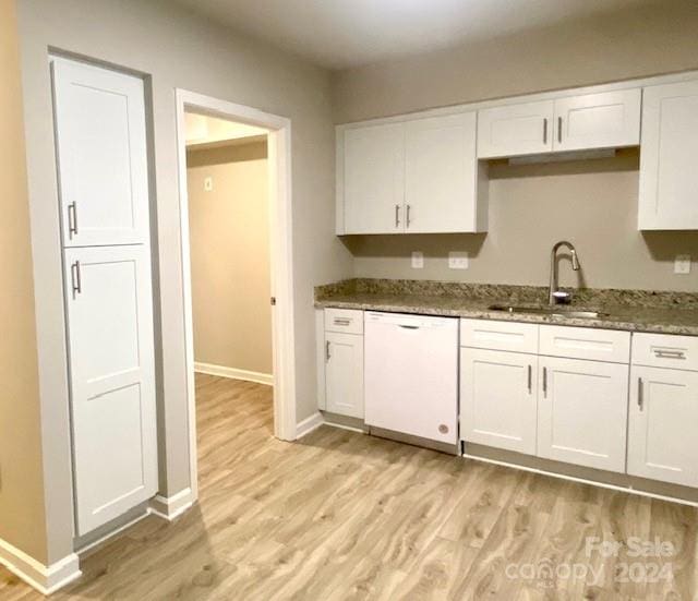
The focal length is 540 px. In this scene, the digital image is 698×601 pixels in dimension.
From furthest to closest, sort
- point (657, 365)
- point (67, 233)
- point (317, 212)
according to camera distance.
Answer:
point (317, 212)
point (657, 365)
point (67, 233)

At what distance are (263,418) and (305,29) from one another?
2.60m

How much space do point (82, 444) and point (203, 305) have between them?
121 inches

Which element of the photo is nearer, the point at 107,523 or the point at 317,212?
the point at 107,523

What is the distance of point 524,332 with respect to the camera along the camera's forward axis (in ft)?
9.72

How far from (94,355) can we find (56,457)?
0.42 m

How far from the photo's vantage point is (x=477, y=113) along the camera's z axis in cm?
327

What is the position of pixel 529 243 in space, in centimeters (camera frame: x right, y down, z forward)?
(116, -36, 347)

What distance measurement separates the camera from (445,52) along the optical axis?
11.0 ft

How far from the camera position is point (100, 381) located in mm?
2309

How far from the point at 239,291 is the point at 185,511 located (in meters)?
2.56

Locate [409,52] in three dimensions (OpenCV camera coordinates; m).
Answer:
(0.38, -1.56, 3.40)

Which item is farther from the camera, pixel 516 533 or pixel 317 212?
pixel 317 212

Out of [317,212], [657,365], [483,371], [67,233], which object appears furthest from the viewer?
[317,212]

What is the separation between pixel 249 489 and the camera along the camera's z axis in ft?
9.60

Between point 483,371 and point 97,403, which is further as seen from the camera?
point 483,371

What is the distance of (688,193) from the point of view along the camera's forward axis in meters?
2.74

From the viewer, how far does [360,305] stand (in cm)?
350

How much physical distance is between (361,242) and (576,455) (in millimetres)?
2098

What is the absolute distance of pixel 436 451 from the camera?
11.1 ft

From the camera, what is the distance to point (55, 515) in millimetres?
2133

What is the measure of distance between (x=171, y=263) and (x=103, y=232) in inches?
15.0

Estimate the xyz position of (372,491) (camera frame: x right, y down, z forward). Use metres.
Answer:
(0.13, 1.02, 2.89)
